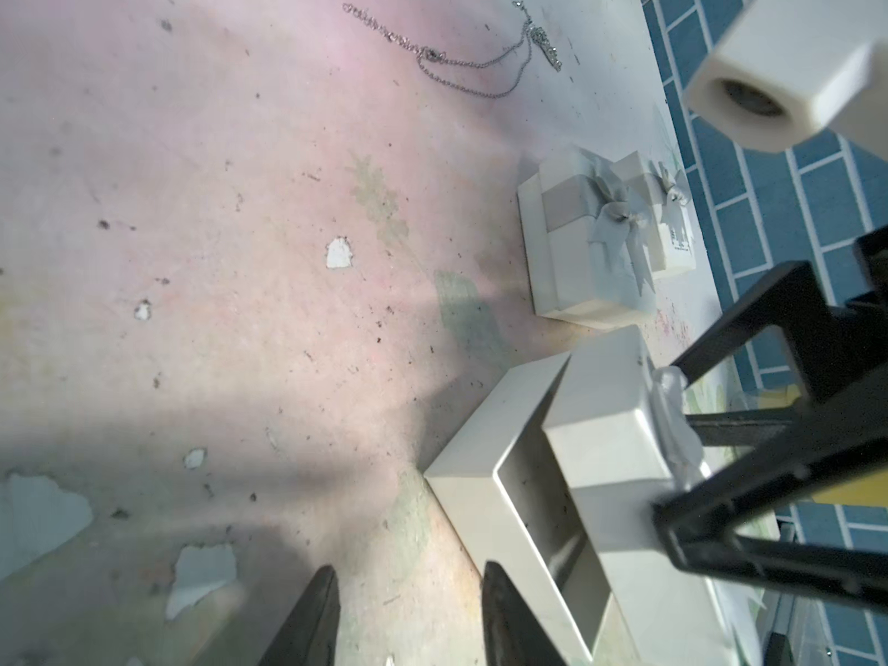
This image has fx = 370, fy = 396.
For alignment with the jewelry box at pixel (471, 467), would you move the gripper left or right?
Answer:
right
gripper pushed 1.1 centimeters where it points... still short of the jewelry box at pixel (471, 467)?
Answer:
yep
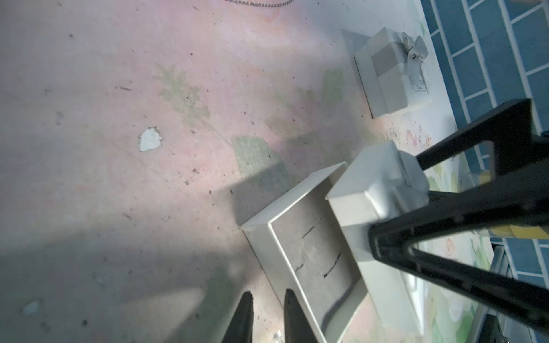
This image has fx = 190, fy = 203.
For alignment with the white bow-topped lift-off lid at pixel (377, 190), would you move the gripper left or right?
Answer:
right
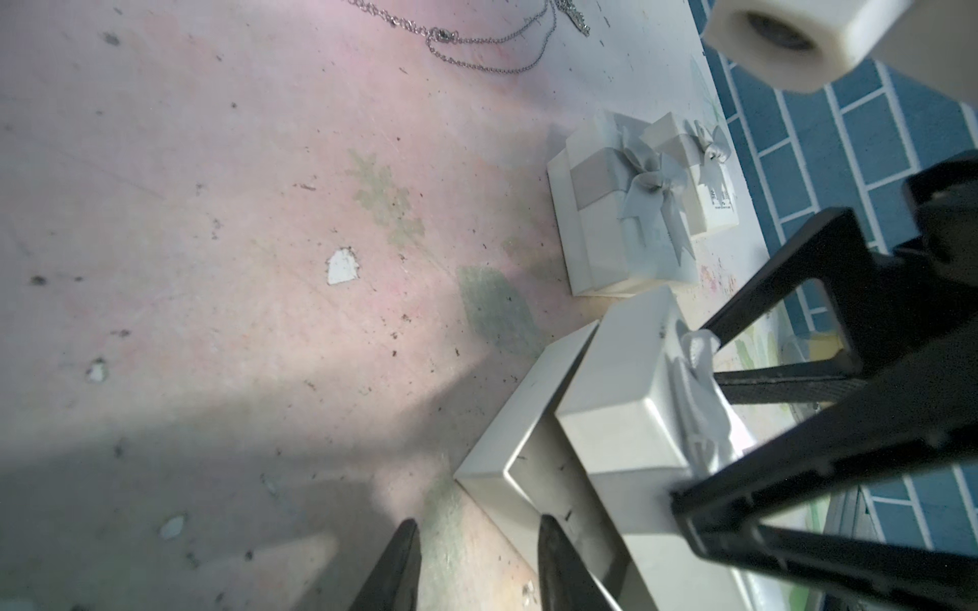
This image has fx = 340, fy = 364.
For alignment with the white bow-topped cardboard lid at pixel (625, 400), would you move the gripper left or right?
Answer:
right
